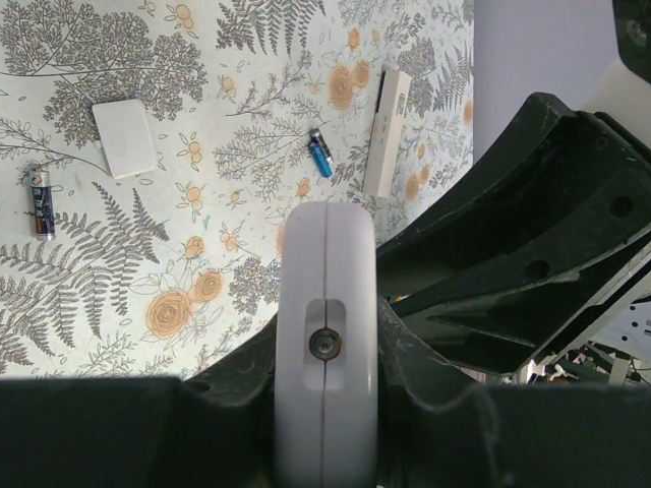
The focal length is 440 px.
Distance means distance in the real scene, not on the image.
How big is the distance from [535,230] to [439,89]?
0.539 meters

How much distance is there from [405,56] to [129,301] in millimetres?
445

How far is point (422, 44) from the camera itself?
0.590 metres

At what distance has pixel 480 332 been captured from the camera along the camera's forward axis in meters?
0.191

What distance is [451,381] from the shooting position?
0.074 meters

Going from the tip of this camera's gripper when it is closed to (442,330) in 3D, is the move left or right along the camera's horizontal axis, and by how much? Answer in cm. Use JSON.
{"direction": "right", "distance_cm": 4.5}

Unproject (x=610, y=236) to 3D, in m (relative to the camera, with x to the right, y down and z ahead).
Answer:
(0.093, -0.002, 0.137)

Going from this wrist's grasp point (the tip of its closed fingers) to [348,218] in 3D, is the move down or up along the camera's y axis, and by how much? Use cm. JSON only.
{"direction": "up", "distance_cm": 2.6}

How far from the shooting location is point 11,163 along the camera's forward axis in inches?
10.19

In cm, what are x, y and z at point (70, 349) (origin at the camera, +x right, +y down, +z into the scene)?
(-17.5, 7.2, 30.6)

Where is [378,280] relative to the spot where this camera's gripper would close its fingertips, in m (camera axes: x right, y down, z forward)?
(0.019, -0.004, 0.046)

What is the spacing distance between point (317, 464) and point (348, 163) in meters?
0.457

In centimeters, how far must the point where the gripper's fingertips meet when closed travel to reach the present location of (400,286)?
5.7

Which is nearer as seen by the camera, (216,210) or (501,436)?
(501,436)

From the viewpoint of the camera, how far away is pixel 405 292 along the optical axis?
20.0cm

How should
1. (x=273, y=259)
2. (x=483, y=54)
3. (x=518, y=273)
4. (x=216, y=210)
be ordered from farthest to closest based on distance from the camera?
(x=483, y=54) > (x=273, y=259) > (x=216, y=210) > (x=518, y=273)

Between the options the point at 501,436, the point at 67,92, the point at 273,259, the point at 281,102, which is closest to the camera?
the point at 501,436

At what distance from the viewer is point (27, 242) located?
0.897 feet

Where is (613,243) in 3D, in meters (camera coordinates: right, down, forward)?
(0.093, 0.000, 0.136)

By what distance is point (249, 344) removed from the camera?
9.8 centimetres

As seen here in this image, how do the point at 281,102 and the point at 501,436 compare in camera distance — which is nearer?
the point at 501,436

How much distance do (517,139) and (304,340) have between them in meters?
0.135

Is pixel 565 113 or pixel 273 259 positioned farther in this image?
pixel 273 259

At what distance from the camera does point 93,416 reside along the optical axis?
33 mm

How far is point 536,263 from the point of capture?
0.153 metres

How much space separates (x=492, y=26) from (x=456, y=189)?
663mm

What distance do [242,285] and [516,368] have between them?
282 mm
